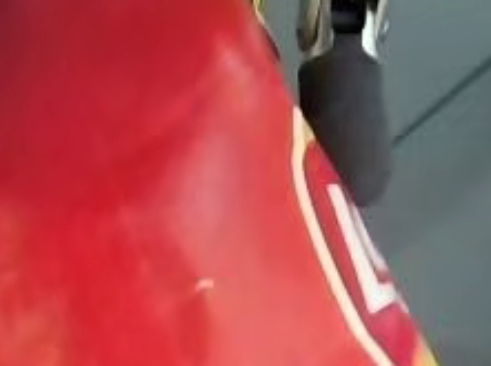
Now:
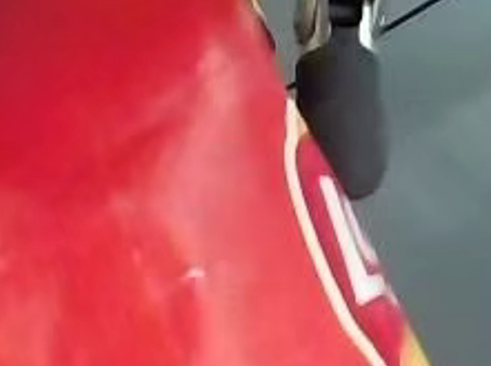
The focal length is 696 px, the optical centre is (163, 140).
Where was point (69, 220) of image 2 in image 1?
moved
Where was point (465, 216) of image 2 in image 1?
[472, 321]
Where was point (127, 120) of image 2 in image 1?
moved
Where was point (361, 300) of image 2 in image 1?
on the gripper
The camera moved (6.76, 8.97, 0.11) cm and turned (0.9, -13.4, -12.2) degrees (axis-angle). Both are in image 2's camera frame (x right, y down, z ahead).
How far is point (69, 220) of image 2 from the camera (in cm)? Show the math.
Match in image 1: it moved, so can't triangulate
Depth by eye ~ 8.3 cm
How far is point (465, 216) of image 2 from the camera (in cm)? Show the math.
Match in image 1: (472, 321)
Lens distortion: small
With the camera's turn undone = (472, 321) rotated by (-0.9, 13.4, 12.2) degrees = (638, 448)
Parallax in y = 448 - 216 = 232 px
Pixels from centre = 448 - 140 = 308 px
Depth = (focal length * move down - pixels from centre * move ahead) / parallax = (696 * 8.97 - 308 * 0.11) / 232 = (6243.12 - 33.88) / 232 = 6209.24 / 232 = 26.8 cm
